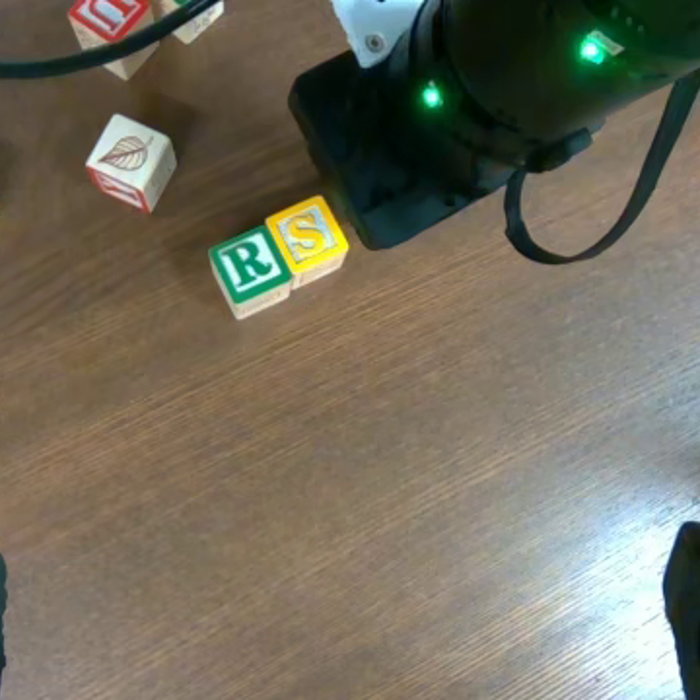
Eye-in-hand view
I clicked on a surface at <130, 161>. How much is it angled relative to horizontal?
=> Around 1 deg.
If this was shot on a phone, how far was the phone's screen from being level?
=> Around 13 deg.
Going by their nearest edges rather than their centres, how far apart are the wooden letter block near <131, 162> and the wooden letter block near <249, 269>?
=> Around 4.4 centimetres.
